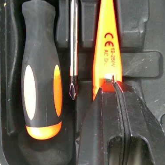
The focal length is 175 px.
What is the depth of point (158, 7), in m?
0.12
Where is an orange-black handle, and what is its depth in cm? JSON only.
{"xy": [40, 90], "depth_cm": 9.6}
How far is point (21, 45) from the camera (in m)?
0.10
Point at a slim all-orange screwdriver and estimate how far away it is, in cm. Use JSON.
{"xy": [108, 47], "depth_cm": 10.3}
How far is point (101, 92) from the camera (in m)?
0.08
